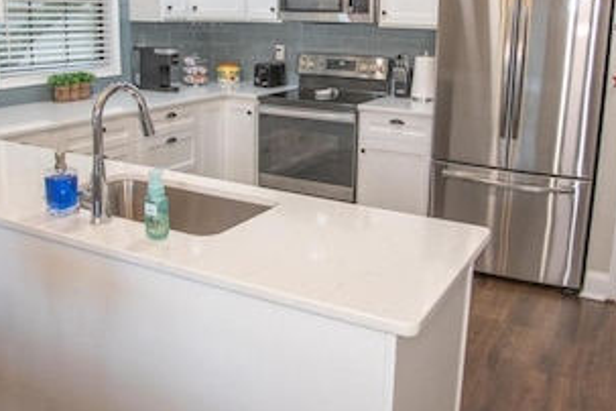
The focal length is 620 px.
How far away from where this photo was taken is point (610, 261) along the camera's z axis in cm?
334

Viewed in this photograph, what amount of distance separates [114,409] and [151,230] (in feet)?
1.70

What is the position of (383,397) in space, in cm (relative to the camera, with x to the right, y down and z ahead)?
(16, 40, 135)

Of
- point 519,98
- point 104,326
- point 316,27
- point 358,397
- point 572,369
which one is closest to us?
point 358,397

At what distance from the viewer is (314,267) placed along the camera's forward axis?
150 cm

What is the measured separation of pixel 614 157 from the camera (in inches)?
126

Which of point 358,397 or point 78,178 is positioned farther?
point 78,178

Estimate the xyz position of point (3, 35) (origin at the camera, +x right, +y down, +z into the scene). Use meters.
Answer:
(-1.76, -1.00, 3.55)

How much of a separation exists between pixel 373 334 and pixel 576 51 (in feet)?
7.92

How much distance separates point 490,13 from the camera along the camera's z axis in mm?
3240

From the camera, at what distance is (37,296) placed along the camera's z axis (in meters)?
1.85

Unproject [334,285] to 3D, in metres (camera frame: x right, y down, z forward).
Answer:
(0.06, 0.17, 1.41)

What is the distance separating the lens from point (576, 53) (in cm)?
309

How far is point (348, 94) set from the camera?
449cm

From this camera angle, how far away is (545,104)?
3.23 metres

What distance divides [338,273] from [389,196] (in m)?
2.55

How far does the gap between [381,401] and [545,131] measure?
2374mm

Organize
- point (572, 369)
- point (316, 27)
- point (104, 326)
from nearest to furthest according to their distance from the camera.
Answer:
1. point (104, 326)
2. point (572, 369)
3. point (316, 27)

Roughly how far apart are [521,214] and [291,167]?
160cm

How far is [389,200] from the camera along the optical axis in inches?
157

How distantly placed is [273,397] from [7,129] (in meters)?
2.19

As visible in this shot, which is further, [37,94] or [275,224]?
[37,94]
